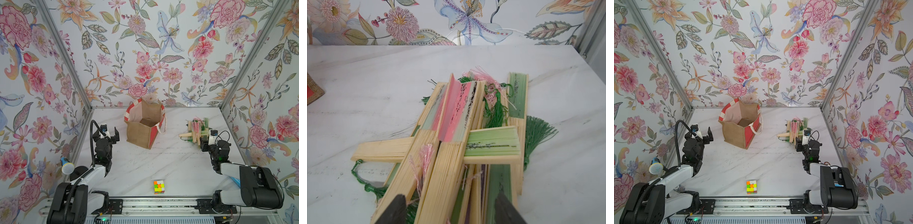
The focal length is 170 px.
Looking down the gripper's axis, the fingertips are behind the fans @ column 453, row 146 by 7.9 cm.
Taken left-right from the claw, the fans @ column 453, row 146 is located 0.3 cm to the right.
